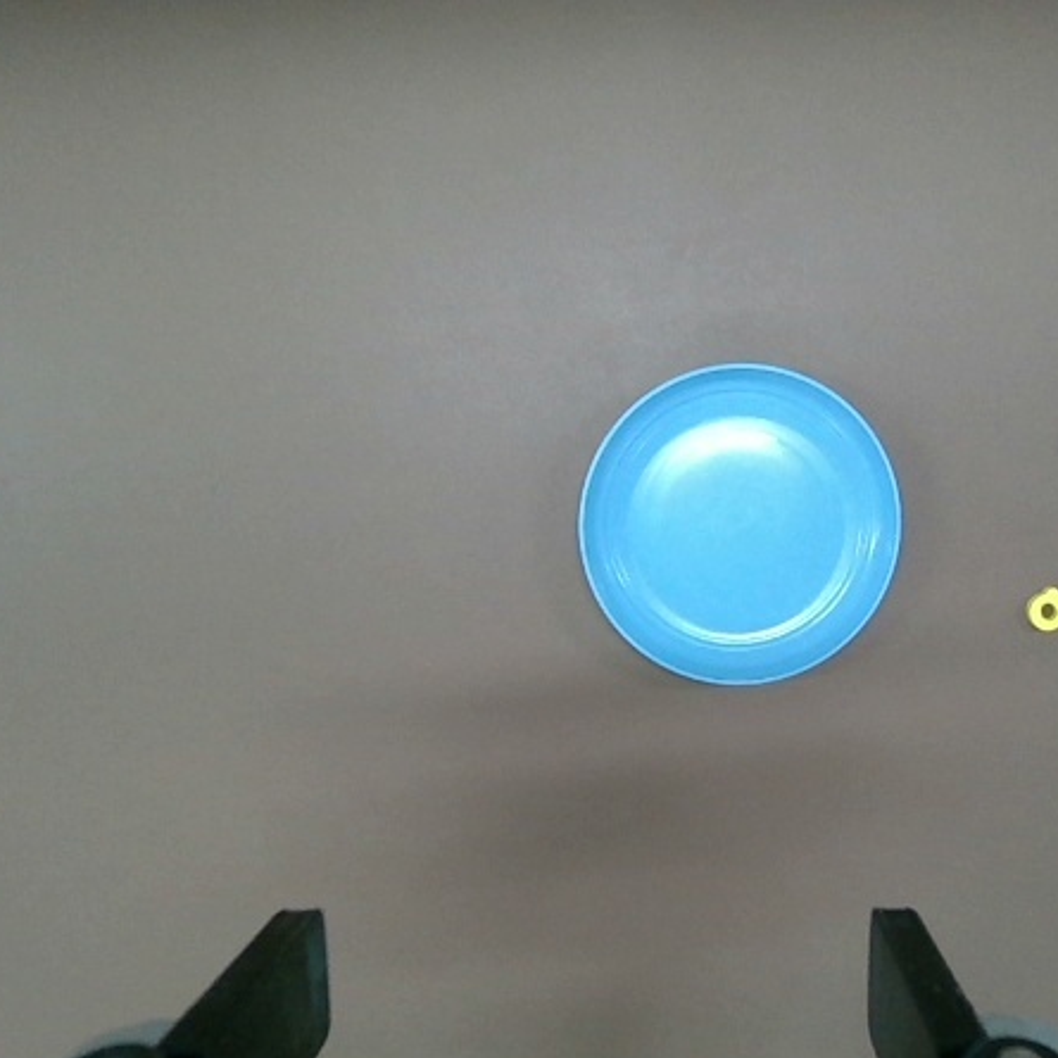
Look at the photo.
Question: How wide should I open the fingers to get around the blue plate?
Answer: 7.8 in

